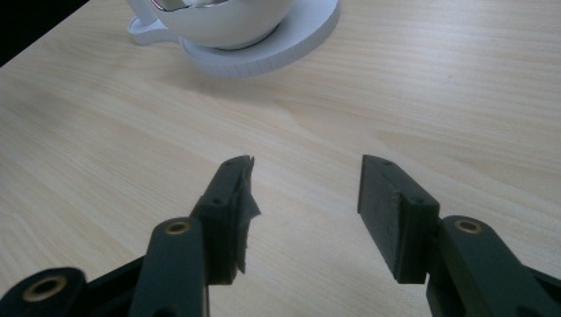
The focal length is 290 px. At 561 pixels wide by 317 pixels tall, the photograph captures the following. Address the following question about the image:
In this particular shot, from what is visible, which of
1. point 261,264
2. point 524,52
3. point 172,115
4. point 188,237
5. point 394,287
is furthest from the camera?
point 172,115

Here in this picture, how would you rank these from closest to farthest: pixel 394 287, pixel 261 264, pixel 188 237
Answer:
1. pixel 188 237
2. pixel 394 287
3. pixel 261 264

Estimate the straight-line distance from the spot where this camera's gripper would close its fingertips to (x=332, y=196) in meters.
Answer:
0.068

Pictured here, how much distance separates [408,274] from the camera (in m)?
0.077

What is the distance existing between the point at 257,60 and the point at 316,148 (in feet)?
0.335

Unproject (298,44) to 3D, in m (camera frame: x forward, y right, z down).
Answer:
(0.245, 0.016, -0.098)

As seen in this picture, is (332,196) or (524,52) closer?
(332,196)

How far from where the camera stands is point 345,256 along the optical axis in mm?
153

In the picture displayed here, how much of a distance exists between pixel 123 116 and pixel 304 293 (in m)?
0.231

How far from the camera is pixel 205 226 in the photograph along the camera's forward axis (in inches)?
2.80

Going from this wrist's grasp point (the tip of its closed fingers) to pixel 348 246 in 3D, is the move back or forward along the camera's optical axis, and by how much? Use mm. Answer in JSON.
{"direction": "forward", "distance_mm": 44}

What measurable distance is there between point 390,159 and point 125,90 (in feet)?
0.878

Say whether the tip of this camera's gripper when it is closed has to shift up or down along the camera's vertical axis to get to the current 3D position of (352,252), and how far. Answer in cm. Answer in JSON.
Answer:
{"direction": "down", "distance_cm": 4.4}

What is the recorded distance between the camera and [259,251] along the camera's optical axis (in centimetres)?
16.7

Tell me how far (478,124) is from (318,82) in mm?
114

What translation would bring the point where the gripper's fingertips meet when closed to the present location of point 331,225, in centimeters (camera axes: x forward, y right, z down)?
(5.2, 2.1, 3.2)

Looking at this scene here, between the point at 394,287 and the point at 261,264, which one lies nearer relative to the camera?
the point at 394,287

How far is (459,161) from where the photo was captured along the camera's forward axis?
0.165 metres

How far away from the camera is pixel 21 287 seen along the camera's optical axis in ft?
0.171

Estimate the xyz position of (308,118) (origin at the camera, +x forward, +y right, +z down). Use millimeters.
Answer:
(212, 21, -30)

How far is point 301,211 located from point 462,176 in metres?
0.093

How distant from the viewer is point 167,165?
0.222m

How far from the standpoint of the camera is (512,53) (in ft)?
0.647

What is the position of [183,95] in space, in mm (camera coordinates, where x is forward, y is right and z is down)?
(266, -90, -58)

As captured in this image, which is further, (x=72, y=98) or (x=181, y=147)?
(x=72, y=98)

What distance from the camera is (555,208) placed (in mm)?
141

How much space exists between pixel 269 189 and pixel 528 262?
0.448ft
